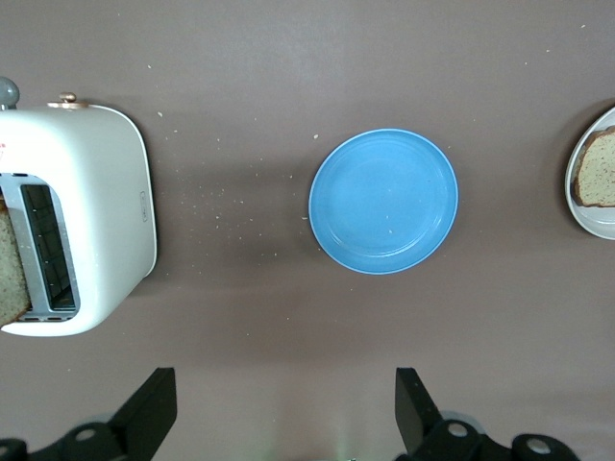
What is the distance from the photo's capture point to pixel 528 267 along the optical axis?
561mm

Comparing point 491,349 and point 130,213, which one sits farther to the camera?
point 491,349

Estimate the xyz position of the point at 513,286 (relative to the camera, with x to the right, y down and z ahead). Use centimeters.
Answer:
(31.3, 8.0, 57.1)

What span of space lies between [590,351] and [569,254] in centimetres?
19.6

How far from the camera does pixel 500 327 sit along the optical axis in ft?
1.956

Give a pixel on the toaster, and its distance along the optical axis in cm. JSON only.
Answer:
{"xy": [97, 212], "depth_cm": 35.2}

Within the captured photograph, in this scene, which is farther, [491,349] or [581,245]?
[491,349]

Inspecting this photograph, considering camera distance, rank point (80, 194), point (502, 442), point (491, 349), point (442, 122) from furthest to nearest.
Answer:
1. point (502, 442)
2. point (491, 349)
3. point (442, 122)
4. point (80, 194)

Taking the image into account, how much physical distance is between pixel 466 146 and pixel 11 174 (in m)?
0.506

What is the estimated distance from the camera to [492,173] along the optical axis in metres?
0.509

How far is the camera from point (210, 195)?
0.501 meters

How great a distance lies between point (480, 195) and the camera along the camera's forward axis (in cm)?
51.9

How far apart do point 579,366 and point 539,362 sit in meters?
0.074

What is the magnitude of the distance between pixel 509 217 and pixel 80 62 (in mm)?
596

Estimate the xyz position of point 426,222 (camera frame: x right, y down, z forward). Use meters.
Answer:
(0.161, -0.017, 0.519)

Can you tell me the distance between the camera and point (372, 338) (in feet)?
1.941

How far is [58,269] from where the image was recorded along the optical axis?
38.1 cm

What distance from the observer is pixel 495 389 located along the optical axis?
0.638 m
